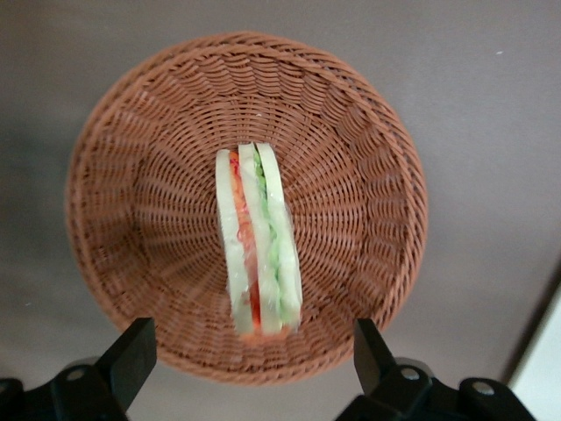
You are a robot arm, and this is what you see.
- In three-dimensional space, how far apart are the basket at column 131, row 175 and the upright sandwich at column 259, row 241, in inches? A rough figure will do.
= 6
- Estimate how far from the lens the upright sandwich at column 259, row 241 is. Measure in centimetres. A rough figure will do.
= 24
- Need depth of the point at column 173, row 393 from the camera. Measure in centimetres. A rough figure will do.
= 38
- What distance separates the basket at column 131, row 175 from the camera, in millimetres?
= 308
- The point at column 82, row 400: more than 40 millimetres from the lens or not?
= yes
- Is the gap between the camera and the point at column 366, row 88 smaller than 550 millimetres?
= yes
